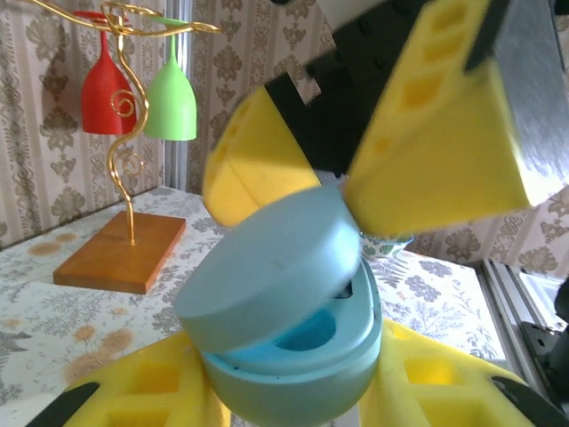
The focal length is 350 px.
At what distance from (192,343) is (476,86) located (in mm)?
77

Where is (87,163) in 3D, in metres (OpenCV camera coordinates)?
(-0.367, -0.093, 0.630)

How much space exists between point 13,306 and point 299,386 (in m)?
0.48

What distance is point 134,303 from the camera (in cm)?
44.0

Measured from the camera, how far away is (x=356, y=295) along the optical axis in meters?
0.08

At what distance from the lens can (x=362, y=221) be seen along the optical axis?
7.6 centimetres

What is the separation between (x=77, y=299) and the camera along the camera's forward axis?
1.417 ft

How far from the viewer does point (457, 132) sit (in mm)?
67

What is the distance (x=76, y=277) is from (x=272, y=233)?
46.8cm

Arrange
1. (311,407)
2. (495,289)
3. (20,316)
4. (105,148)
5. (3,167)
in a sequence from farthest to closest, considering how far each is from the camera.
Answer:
(105,148)
(495,289)
(3,167)
(20,316)
(311,407)

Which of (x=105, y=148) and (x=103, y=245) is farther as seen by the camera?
(x=105, y=148)

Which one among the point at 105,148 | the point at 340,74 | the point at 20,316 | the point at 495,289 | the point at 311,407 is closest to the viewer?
the point at 311,407

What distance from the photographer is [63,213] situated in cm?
60.8

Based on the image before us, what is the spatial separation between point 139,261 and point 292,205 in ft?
1.55

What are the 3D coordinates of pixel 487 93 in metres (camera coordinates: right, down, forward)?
(0.037, -0.022, 0.064)

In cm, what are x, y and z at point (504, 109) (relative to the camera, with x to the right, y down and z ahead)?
(4.1, -2.0, 6.5)

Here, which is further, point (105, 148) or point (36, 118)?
point (105, 148)

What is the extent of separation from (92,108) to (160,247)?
0.23m

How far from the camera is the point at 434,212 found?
0.244 ft

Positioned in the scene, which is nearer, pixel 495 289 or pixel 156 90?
pixel 156 90

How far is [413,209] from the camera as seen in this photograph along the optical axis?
0.244 ft

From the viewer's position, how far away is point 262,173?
0.501 ft

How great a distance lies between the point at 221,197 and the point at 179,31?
0.39m
